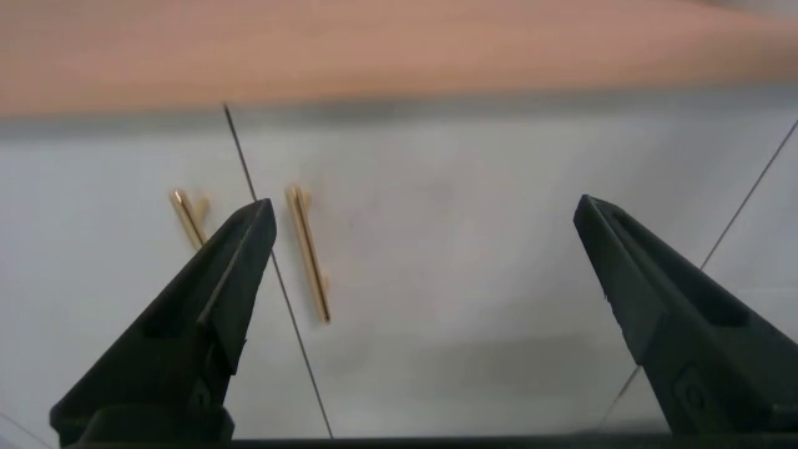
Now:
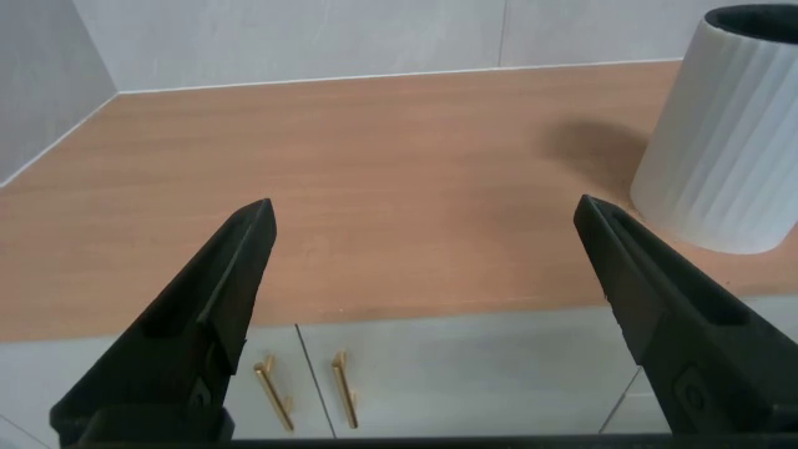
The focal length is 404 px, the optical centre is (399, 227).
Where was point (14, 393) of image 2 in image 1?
out of view
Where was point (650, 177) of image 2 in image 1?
out of view
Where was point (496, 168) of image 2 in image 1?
out of view
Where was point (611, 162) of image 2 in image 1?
out of view
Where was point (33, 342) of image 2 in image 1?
out of view
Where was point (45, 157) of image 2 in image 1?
out of view
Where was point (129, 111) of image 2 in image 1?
out of view
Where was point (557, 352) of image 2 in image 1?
[624, 180]
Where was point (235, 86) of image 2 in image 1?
out of view
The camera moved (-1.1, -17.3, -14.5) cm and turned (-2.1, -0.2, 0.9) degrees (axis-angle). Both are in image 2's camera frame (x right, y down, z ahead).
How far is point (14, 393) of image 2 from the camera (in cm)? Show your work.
Same point in image 1: out of view, so can't triangulate
Depth ~ 41.0 cm
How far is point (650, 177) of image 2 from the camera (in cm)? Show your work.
Same point in image 1: out of view, so can't triangulate
Depth ~ 40.3 cm
